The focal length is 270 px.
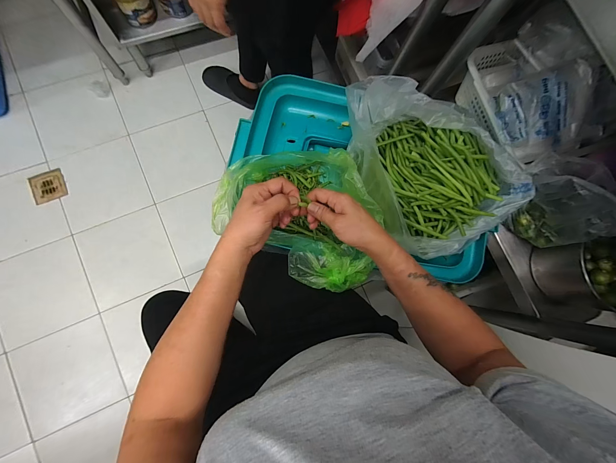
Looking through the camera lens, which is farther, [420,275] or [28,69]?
[28,69]

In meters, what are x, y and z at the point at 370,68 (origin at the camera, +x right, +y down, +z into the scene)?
(0.190, -0.498, 0.812)

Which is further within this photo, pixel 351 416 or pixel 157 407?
pixel 157 407

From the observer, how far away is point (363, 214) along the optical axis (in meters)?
0.36

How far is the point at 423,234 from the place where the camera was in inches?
17.85

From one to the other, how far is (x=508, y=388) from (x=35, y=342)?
1.30 metres

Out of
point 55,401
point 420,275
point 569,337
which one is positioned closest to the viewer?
point 420,275

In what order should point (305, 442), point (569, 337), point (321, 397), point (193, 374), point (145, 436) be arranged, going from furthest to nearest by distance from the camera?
point (569, 337), point (193, 374), point (145, 436), point (321, 397), point (305, 442)

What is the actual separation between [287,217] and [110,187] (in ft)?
3.23

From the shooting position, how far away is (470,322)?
33.0 centimetres

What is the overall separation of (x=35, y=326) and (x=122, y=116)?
0.82 m

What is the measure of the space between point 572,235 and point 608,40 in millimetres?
305

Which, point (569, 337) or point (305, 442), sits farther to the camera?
point (569, 337)

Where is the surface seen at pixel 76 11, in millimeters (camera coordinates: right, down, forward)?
(-708, -673, 814)

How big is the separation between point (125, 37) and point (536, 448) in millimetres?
1342

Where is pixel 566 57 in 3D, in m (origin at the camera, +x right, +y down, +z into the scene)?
(0.474, -0.320, 0.489)

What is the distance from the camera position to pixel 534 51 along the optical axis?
522mm

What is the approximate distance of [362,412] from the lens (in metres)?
0.21

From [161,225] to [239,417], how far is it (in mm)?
950

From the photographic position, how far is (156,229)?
39.66 inches

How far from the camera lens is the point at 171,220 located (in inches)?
40.27

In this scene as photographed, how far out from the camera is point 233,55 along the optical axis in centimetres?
113.9

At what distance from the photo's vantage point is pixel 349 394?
0.713ft
